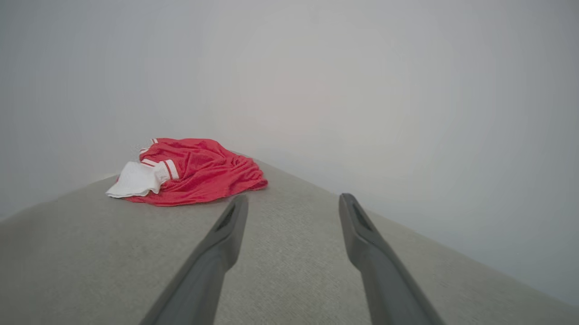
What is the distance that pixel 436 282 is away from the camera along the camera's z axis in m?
0.275

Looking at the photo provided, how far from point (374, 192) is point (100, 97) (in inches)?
36.78

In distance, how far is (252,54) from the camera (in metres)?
0.614

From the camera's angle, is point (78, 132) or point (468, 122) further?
point (78, 132)

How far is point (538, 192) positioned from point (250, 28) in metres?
0.704

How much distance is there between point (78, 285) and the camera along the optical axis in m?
0.246

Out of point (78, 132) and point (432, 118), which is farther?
point (78, 132)

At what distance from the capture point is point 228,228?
0.083 m

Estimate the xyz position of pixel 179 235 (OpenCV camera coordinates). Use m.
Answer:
(-0.154, 0.102, 0.309)

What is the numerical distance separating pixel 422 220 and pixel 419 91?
0.274 meters

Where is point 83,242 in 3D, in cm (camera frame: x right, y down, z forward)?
(-28.6, 11.1, 29.6)

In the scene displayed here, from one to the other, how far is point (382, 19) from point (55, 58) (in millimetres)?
910

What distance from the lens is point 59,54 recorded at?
24.99 inches

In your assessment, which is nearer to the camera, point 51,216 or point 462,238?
point 51,216

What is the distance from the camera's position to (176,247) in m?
0.291

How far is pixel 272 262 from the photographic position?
0.914 feet

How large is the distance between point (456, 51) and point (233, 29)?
1.789 ft

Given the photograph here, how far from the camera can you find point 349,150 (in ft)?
1.758

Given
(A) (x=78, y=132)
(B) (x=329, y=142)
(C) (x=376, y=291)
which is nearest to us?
(C) (x=376, y=291)

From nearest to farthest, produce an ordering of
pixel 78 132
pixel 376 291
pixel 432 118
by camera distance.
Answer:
pixel 376 291, pixel 432 118, pixel 78 132

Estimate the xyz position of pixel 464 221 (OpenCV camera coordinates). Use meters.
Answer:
(0.349, 0.118, 0.436)

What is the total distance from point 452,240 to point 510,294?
202mm

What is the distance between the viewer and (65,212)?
345 mm
